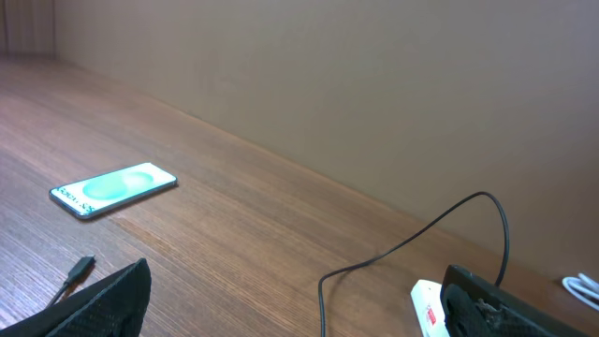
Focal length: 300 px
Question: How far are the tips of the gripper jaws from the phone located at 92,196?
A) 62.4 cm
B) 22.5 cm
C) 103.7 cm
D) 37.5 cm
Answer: D

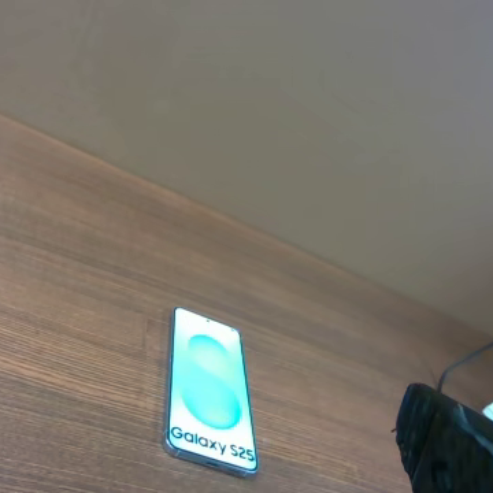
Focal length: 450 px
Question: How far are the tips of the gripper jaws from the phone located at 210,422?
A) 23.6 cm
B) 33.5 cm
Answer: A

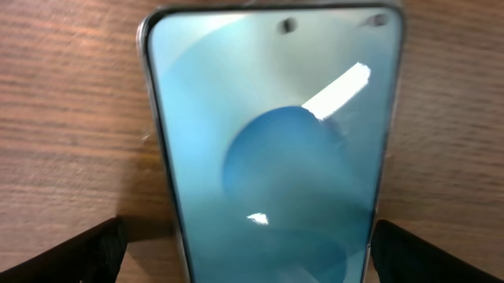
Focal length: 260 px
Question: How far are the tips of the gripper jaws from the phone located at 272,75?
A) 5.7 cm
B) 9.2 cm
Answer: A

